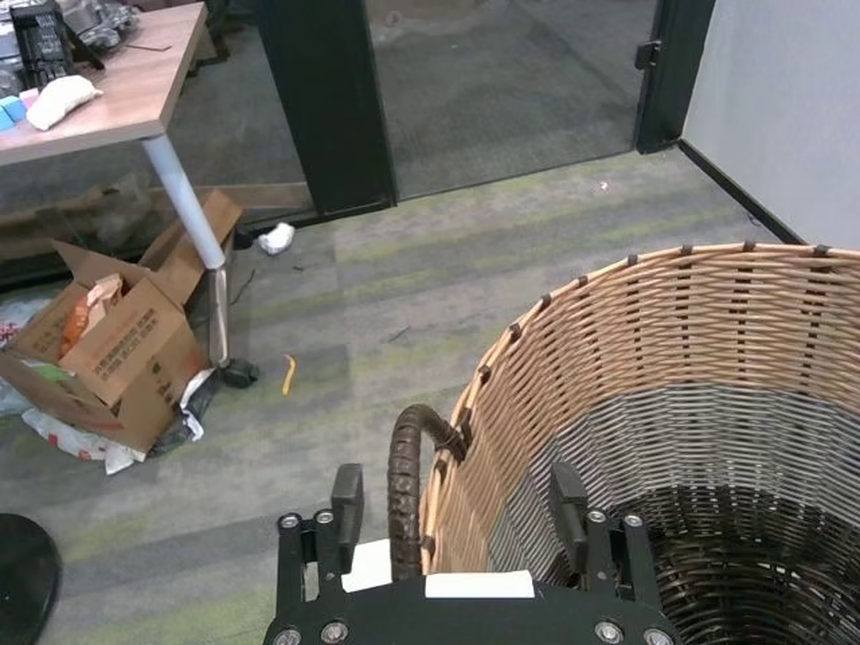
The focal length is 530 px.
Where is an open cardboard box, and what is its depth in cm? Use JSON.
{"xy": [114, 337], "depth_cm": 112.3}
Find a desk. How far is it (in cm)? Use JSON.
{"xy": [141, 83], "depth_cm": 94.5}
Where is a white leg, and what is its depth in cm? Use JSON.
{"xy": [190, 229], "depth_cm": 136.5}
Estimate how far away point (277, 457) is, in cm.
123.8
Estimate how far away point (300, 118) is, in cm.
156.2
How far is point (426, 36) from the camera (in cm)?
150.7
